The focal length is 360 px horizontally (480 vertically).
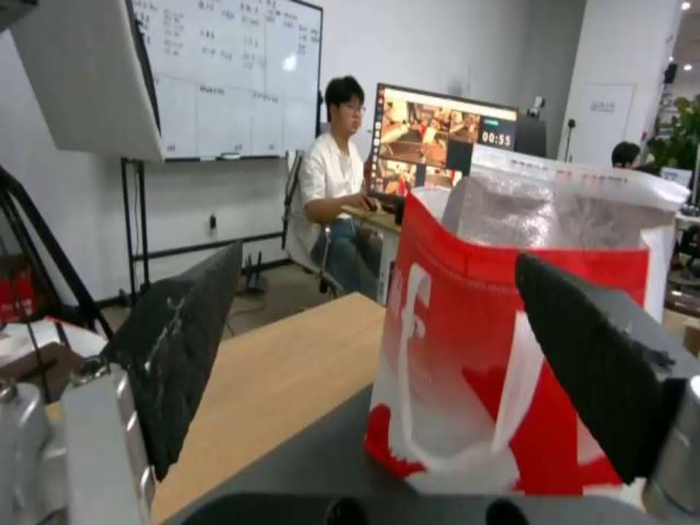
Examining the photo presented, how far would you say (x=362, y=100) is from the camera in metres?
2.24

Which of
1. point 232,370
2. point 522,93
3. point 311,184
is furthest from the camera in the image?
point 522,93

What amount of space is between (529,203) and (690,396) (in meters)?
0.53

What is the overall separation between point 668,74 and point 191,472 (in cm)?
634.4

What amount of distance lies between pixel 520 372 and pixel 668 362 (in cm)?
20.6

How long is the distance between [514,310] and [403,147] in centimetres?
133.5

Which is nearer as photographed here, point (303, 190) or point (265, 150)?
point (303, 190)

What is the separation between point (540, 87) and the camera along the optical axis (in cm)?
596.9

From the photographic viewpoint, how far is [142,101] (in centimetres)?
133.4

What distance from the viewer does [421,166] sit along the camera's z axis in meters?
1.54

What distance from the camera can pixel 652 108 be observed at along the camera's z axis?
457.1 cm

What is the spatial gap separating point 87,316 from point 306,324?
5.929ft

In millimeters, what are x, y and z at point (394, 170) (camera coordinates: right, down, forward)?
(193, -301, 1539)

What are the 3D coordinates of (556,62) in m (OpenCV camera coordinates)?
(3.488, -2.540, 5.909)

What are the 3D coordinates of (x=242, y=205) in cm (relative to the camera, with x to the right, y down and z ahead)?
(-96.1, -38.7, 317.4)

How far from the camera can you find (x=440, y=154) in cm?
154.1

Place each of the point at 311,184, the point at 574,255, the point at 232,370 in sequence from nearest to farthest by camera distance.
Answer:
the point at 574,255
the point at 232,370
the point at 311,184

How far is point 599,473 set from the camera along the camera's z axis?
291 mm

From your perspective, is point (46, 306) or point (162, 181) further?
point (162, 181)

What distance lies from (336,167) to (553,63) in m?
5.51

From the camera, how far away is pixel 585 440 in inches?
11.33

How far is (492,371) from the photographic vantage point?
29.7 cm

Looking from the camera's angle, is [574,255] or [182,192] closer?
[574,255]
